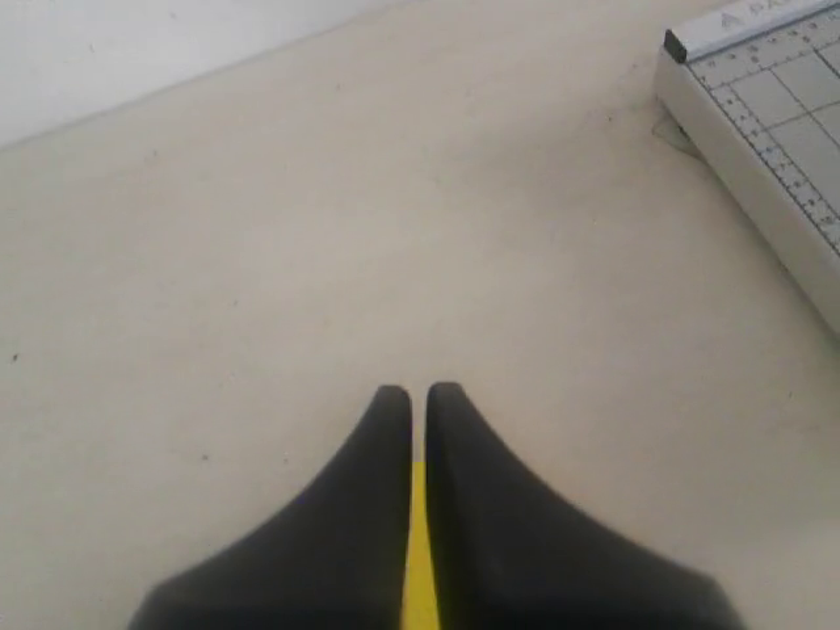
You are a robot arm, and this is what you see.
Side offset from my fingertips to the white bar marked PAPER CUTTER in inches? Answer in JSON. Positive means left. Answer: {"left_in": -6.2}
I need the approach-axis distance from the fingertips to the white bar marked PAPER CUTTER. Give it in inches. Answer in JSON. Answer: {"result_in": 8.0}
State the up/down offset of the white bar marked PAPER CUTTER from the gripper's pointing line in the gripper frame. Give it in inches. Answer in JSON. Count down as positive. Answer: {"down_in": -2.3}
